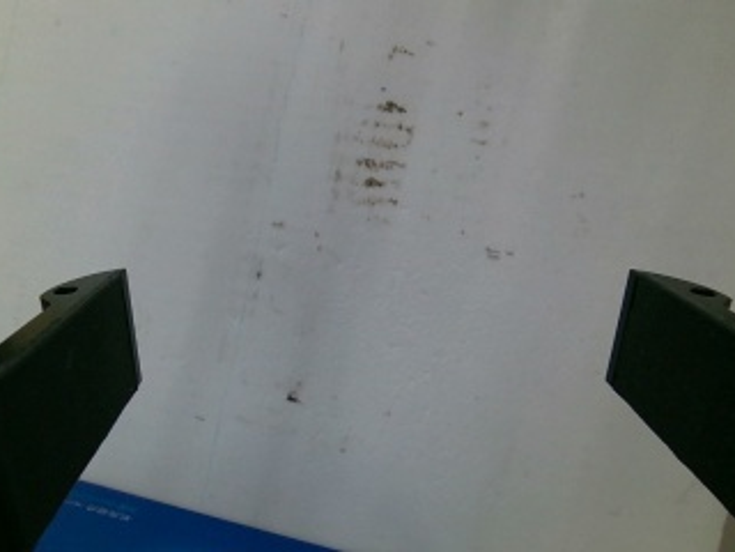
Query: What distance separates point (x=253, y=290) from the camera?
Options: 29.3 cm | 14.2 cm
Result: 29.3 cm
Query: What depth does the camera see point (x=196, y=454) at?
Options: 49.4 cm | 29.3 cm | 83.4 cm
Result: 29.3 cm
Query: Quick one: depth of point (x=623, y=118)?
Options: 15.0 cm | 7.5 cm | 3.8 cm | 29.6 cm
Result: 29.6 cm
